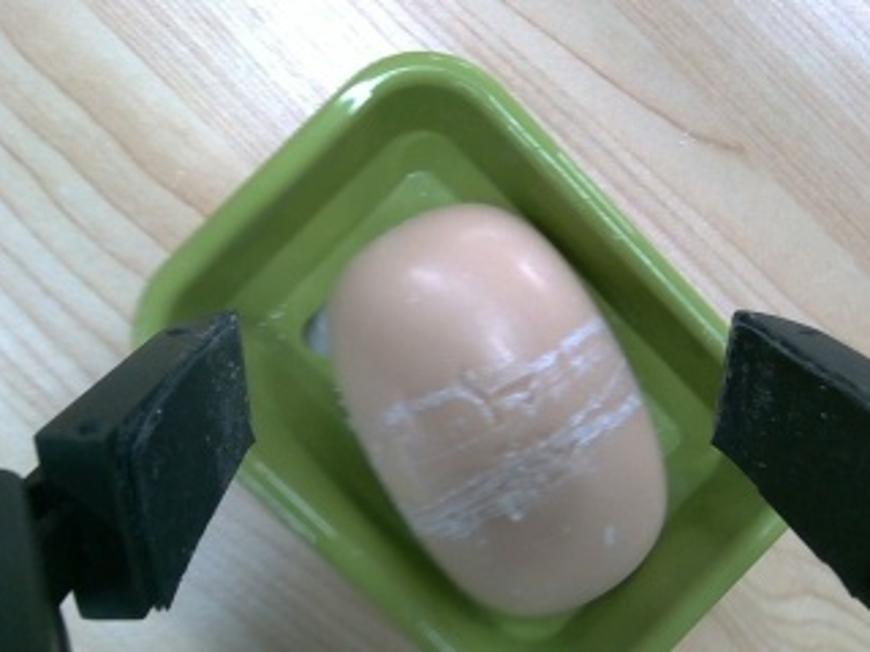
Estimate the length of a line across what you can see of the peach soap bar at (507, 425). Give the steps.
Real size ≈ 8.9 cm
Edges: (392, 229), (604, 590)
Size in the image = √((604 − 392)² + (590 − 229)²) = 419 px
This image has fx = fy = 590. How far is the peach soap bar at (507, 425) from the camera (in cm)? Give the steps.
Depth = focal length × real size / size in the image = 590 × 8.9 / 419 = 12.5 cm
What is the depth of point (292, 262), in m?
0.14
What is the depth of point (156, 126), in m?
0.15
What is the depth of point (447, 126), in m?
0.13
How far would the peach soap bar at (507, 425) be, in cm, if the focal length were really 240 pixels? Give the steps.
Depth = focal length × real size / size in the image = 240 × 8.9 / 419 = 5.1 cm
